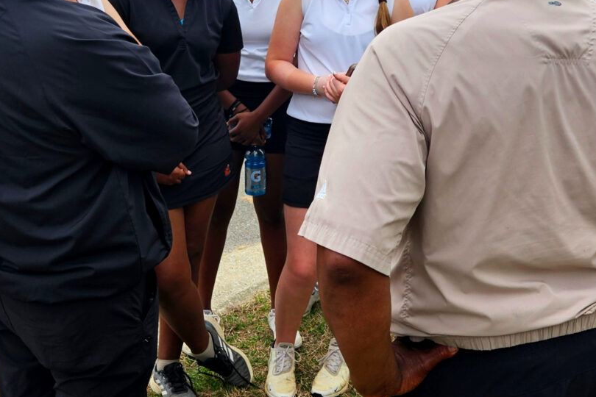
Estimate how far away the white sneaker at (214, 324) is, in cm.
344.3
